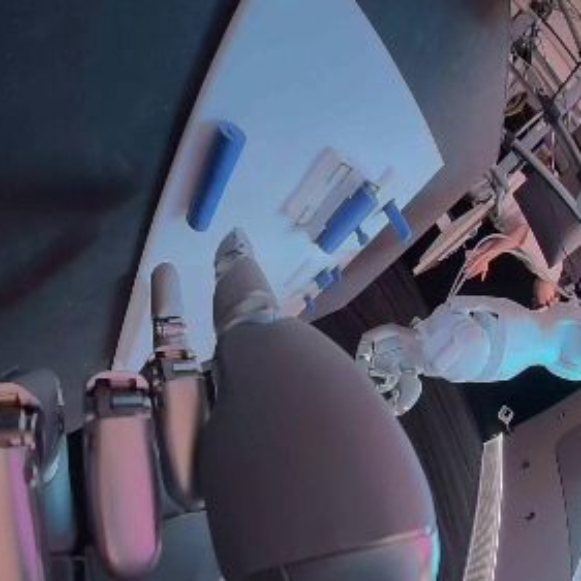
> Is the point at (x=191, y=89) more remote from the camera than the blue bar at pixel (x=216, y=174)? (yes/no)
no
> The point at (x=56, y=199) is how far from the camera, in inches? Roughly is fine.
roughly 4 in
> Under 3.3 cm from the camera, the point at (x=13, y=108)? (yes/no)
no
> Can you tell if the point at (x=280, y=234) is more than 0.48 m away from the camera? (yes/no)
no
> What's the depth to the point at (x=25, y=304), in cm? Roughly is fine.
roughly 11 cm
